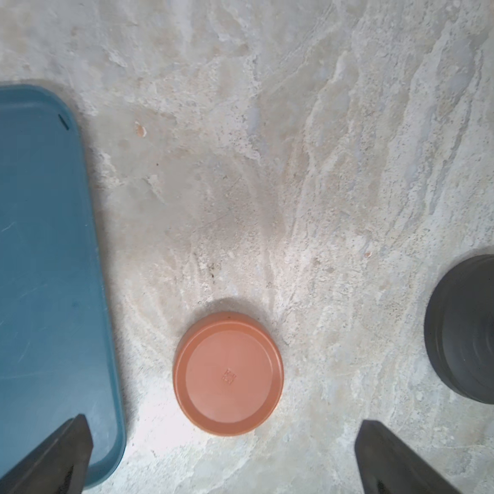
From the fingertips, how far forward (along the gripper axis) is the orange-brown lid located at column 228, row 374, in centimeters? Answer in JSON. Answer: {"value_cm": 9}
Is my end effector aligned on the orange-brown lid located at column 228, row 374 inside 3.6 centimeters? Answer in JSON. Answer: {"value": false}
